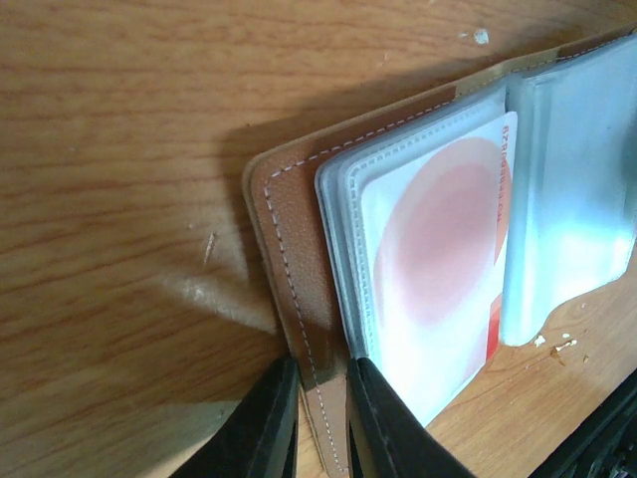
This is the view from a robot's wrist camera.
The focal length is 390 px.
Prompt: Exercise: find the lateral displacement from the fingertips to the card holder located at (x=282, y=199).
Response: 8 mm to the left.

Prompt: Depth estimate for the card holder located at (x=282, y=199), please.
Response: It's 73 mm away.

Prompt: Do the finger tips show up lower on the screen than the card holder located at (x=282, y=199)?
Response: Yes.

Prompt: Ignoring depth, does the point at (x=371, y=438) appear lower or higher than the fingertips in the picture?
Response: The point at (x=371, y=438) is lower in the picture.

